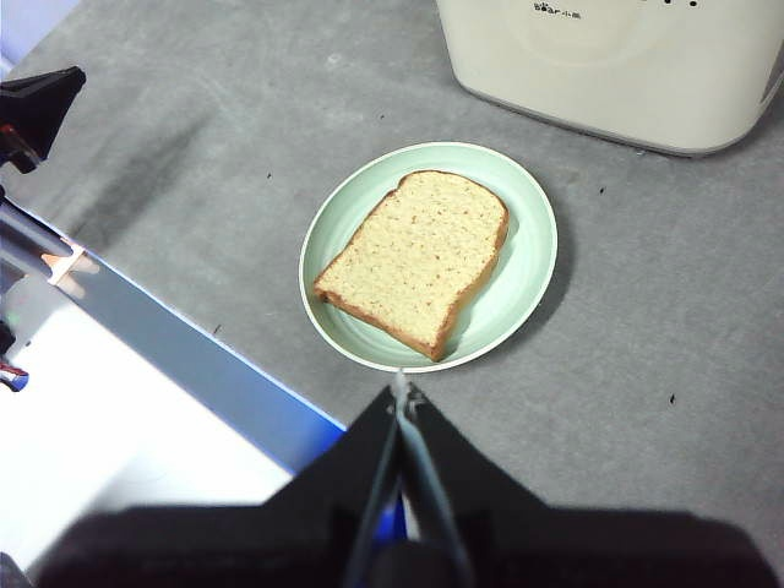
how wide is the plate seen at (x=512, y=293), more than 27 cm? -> no
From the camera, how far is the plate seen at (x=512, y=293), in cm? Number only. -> 40.4
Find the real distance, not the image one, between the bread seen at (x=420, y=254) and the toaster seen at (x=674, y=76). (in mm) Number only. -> 200
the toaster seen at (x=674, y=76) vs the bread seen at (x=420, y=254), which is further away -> bread
